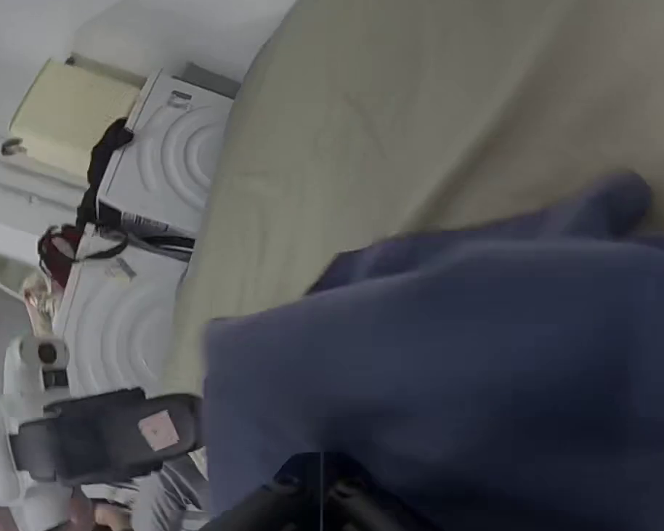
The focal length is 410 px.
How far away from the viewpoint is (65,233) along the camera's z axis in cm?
106.9

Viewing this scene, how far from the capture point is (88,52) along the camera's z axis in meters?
1.376

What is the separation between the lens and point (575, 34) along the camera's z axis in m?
0.112

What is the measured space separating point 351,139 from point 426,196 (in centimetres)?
10.7

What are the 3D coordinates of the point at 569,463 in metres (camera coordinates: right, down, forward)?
(0.065, 0.053, 0.091)

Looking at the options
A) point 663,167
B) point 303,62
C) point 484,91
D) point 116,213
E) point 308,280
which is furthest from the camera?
point 116,213

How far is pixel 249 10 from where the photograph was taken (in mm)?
1172

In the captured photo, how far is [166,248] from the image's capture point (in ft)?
4.088

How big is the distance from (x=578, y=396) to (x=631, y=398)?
15 millimetres

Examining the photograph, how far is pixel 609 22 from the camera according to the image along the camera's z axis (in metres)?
0.099

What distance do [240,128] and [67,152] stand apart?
0.920 meters

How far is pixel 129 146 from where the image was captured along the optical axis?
3.967ft

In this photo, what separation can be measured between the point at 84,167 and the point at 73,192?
579 mm

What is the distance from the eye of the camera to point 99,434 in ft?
0.633

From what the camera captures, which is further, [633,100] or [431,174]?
[431,174]

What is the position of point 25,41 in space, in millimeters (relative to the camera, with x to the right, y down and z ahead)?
(-1301, -975, 1276)

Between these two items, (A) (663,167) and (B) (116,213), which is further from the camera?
(B) (116,213)

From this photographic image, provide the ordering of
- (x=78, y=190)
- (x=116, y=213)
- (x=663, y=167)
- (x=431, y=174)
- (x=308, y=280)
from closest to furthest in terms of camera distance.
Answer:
(x=663, y=167) → (x=431, y=174) → (x=308, y=280) → (x=116, y=213) → (x=78, y=190)

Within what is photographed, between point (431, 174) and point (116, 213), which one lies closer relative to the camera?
point (431, 174)

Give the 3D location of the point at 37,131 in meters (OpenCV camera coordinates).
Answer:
(-1.109, -0.518, 1.252)

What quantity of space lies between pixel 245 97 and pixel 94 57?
3.259ft

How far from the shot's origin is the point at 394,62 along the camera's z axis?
0.773 feet

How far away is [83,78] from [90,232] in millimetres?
770
